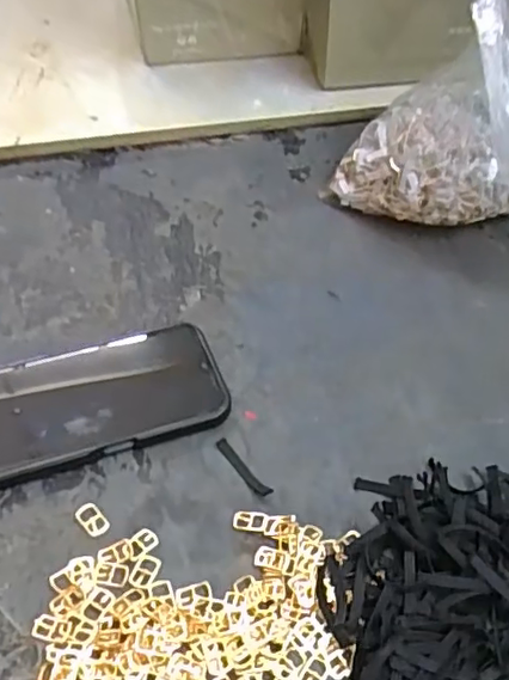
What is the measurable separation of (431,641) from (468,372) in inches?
7.13

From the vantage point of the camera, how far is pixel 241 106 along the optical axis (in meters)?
0.603

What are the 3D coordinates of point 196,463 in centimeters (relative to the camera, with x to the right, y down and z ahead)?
(-3.2, 7.2, 39.3)

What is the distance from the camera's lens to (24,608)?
335 mm

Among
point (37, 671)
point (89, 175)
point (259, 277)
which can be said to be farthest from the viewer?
point (89, 175)

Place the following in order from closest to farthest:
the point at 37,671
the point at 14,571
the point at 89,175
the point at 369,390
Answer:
the point at 37,671 → the point at 14,571 → the point at 369,390 → the point at 89,175

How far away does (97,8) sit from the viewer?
710 mm

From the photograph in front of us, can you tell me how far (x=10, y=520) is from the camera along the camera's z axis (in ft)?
1.202

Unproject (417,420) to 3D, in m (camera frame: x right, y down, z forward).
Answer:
(0.100, 0.050, 0.405)

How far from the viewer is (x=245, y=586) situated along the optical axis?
33.8 centimetres

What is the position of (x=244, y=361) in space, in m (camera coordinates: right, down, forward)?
(-0.005, 0.016, 0.447)

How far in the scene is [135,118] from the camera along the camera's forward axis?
58.9 cm

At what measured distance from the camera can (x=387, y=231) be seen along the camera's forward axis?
524 millimetres

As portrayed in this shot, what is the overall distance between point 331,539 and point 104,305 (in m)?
0.222

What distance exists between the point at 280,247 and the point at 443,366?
15.8 cm

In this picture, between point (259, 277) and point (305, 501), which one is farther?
point (259, 277)

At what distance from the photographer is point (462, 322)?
46.1cm

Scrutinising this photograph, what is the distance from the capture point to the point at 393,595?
318mm

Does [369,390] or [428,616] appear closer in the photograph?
[428,616]

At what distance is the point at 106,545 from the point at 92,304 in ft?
0.577

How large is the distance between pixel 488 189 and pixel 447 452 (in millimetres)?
215

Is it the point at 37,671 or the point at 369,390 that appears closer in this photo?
the point at 37,671

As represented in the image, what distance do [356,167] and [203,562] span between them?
318 millimetres
